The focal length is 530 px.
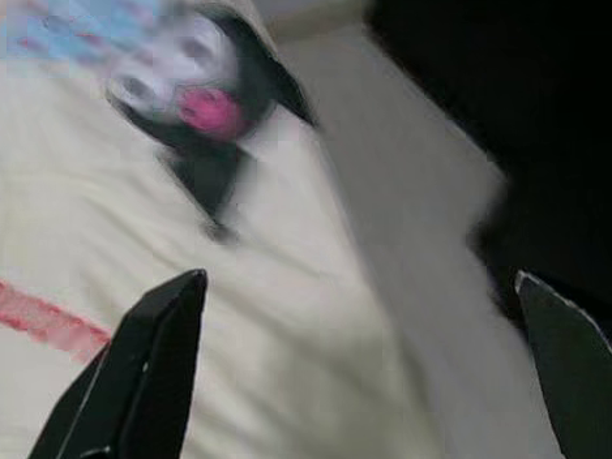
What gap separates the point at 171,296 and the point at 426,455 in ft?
0.82

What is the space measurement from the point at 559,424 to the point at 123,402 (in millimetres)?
75

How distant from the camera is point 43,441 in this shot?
2.75 inches

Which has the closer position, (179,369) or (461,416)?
(179,369)

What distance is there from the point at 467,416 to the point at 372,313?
0.58m

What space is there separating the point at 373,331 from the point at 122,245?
173 mm

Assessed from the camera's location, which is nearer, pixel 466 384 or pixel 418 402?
pixel 418 402

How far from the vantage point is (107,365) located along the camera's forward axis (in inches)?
3.13

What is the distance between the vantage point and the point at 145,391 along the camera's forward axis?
0.08m

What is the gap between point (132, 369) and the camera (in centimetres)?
7.8

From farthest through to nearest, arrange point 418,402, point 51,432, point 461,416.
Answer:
point 461,416
point 418,402
point 51,432

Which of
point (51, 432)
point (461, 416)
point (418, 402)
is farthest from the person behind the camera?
point (461, 416)

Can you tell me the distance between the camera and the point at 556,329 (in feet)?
0.31

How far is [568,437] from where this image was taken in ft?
0.29

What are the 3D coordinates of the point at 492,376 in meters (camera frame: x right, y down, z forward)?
(0.300, 0.236, 0.838)

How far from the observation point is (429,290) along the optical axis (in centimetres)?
89.8

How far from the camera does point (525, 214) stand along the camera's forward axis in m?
0.79

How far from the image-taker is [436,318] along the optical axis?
878 millimetres

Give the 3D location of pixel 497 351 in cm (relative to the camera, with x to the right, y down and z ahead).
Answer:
(31.4, 19.9, 85.2)

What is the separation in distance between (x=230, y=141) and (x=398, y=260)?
0.58 m

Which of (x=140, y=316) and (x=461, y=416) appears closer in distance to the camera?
(x=140, y=316)

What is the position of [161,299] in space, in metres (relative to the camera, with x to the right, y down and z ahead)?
(-0.026, 0.013, 0.096)

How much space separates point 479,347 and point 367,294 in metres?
0.59
